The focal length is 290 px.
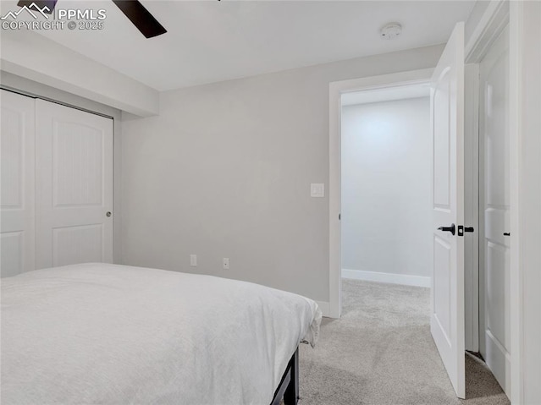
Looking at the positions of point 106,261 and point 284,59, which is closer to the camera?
point 284,59

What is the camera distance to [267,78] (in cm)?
293

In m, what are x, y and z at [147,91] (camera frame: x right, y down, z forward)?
(-1.37, -1.24, 3.27)

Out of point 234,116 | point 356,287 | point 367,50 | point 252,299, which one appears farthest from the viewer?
point 356,287

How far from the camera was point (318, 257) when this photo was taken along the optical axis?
9.01ft

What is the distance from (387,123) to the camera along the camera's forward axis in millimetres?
3894

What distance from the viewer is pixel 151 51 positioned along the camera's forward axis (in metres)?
2.54

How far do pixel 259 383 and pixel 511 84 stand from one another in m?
1.60

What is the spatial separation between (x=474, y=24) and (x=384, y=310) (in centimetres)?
240

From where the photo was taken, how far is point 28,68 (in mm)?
2224

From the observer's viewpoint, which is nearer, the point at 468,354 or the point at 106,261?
the point at 468,354

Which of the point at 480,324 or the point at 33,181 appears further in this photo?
the point at 33,181

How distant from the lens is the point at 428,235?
12.2 feet

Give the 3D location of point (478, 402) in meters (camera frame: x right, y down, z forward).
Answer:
(1.08, 1.04, 1.52)

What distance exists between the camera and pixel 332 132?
2.67 metres

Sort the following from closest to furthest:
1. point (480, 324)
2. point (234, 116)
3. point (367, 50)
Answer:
point (480, 324)
point (367, 50)
point (234, 116)

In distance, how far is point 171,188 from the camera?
3.36 m

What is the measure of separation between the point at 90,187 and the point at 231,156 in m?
1.61

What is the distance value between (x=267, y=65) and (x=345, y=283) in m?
2.77

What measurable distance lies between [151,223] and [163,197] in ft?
1.16

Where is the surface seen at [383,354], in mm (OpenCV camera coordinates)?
(772, 1044, 2007)

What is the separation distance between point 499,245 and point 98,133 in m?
3.80

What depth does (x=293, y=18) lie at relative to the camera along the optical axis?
2.05 metres
